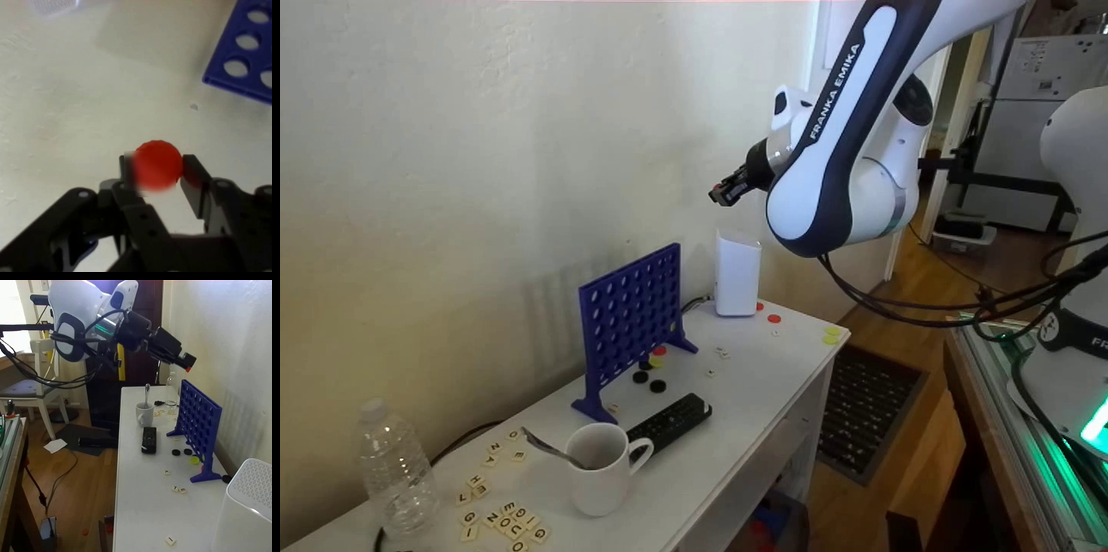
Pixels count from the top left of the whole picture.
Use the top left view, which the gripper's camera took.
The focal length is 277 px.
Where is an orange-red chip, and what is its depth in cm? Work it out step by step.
Location: (158, 162)
Endpoints: (153, 140), (162, 190)
Apparent size = sqrt((162 - 153)**2 + (190 - 140)**2) = 51 px
True size ~ 2.9 cm
Depth = focal length * true size / apparent size = 277 * 2.9 / 51 = 15.8 cm
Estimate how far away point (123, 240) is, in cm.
10.7
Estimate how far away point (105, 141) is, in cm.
40.0
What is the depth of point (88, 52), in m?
0.426
